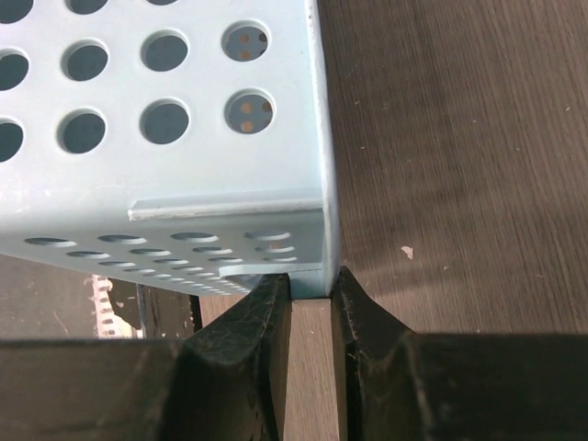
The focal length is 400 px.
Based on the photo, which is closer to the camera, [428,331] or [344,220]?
[428,331]

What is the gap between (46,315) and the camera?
1.503 feet

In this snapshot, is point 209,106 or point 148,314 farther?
point 148,314

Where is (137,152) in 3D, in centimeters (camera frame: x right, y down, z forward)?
(-2.7, -1.2, 7.0)

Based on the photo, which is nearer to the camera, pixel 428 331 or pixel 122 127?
pixel 122 127

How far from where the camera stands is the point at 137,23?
0.076 metres

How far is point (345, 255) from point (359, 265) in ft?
0.043

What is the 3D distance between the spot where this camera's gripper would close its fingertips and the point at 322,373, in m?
0.177

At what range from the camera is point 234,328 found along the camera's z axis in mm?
86

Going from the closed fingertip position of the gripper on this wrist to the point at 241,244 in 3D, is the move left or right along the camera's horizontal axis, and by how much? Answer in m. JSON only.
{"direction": "left", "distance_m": 0.018}

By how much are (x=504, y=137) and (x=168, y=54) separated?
0.233 meters

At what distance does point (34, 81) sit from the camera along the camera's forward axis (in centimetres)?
7.5

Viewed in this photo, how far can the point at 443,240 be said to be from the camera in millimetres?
260

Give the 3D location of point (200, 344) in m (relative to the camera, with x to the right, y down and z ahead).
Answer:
(-0.017, 0.024, 0.076)

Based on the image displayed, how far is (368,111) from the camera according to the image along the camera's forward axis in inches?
11.43

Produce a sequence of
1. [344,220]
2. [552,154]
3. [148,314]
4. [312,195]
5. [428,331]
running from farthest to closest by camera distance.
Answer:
[148,314], [344,220], [428,331], [552,154], [312,195]

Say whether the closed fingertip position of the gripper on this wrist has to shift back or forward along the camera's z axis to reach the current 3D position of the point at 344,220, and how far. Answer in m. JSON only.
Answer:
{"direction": "forward", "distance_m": 0.147}

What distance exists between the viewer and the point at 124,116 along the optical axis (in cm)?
7.2

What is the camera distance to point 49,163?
0.071 meters

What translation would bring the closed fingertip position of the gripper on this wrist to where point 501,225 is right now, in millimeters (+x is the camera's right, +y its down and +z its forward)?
(125, -17, 94)

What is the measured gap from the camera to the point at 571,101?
0.747ft

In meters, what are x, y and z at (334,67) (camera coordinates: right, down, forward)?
(0.032, -0.118, 0.306)

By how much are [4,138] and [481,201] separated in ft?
0.809

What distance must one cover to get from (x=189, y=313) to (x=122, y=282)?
8.9cm

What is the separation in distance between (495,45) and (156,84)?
0.830ft

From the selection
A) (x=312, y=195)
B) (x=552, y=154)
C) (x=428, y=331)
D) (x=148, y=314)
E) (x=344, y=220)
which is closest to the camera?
(x=312, y=195)

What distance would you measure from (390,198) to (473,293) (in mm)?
84
